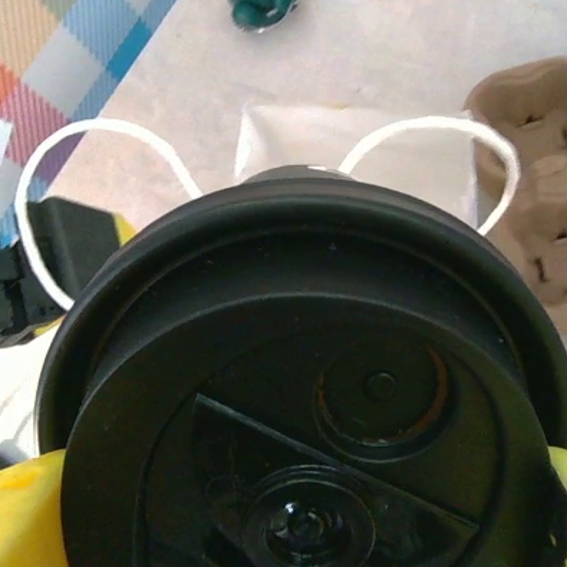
Along the gripper's own axes, the small black lidded paper cup near x=310, y=399 is offset from the fingertips by 0.1 centimeters to the right, 2.2 centimeters up and 0.6 centimeters back.
